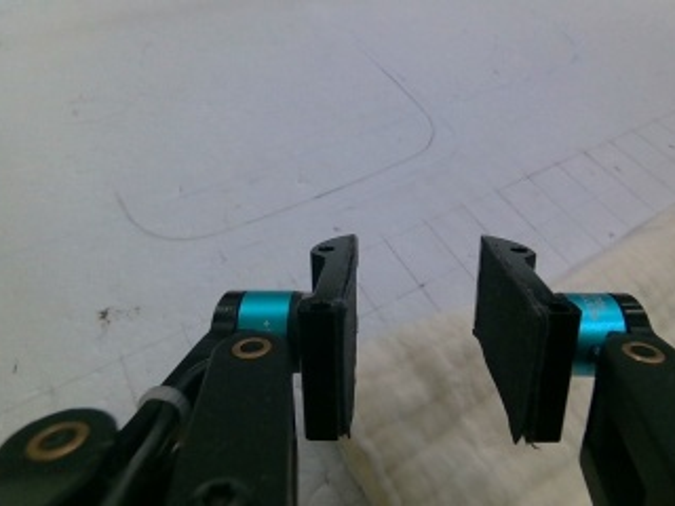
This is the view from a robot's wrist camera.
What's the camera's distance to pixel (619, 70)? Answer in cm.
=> 26.7
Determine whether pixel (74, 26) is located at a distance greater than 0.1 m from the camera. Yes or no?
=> Yes
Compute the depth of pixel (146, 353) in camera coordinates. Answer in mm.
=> 147
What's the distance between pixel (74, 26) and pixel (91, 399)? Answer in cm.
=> 21.4
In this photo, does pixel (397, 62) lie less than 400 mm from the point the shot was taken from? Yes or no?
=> Yes
